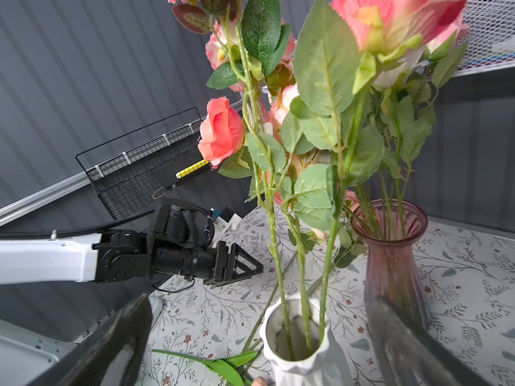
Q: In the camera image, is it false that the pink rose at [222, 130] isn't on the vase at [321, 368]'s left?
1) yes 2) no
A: 1
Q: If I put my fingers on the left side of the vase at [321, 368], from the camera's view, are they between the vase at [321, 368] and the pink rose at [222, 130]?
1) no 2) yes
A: 2
